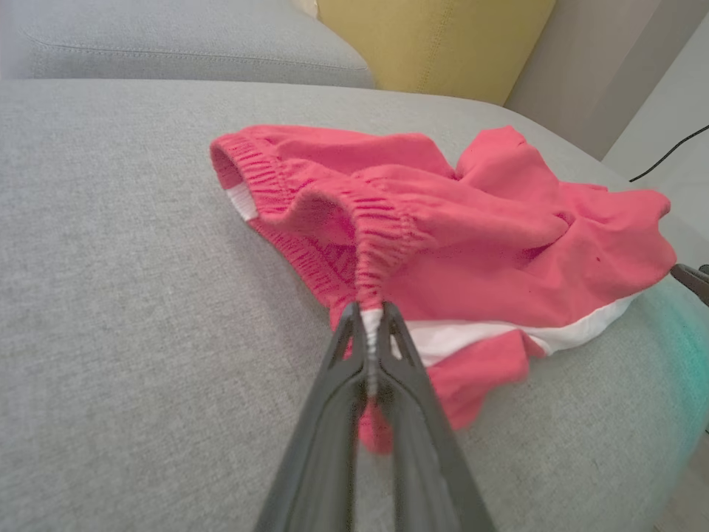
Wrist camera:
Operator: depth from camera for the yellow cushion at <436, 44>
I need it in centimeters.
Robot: 65.6 cm
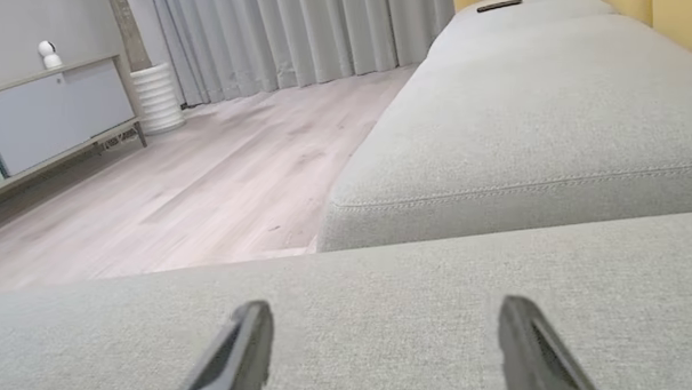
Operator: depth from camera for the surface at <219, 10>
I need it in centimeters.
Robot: 406.5 cm
